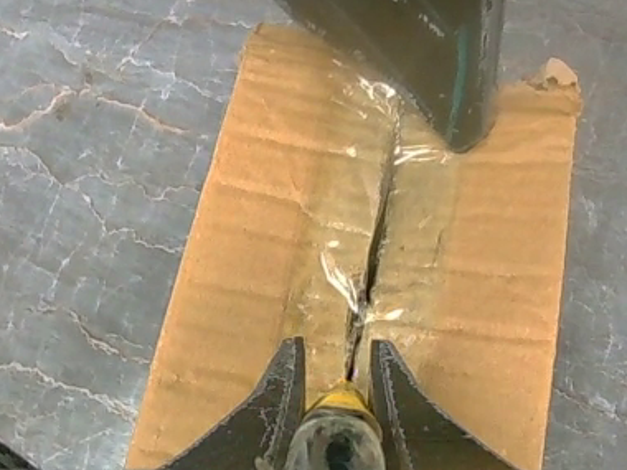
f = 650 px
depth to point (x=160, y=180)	14.1 inches.
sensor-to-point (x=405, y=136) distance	7.9 inches.
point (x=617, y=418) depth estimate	11.5 inches.
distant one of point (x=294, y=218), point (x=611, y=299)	Point (x=611, y=299).
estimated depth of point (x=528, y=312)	7.0 inches.
